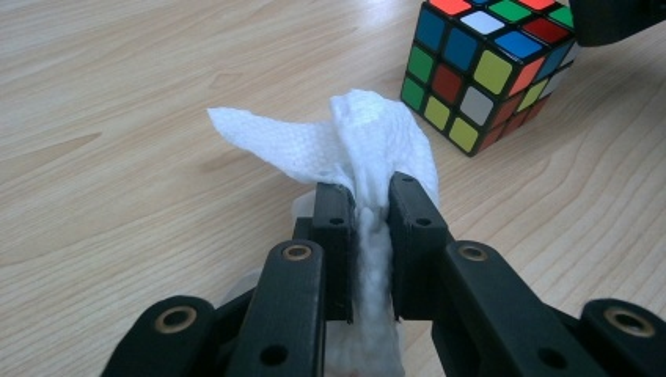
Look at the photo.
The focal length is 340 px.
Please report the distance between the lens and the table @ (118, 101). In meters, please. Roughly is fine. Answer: 0.19 m
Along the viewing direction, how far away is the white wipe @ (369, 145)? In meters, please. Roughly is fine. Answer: 0.10 m
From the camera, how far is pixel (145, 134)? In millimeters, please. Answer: 180 mm
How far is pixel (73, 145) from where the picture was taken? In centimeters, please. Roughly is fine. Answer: 17 cm
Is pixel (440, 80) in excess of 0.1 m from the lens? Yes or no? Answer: yes
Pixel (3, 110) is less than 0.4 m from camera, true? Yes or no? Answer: yes
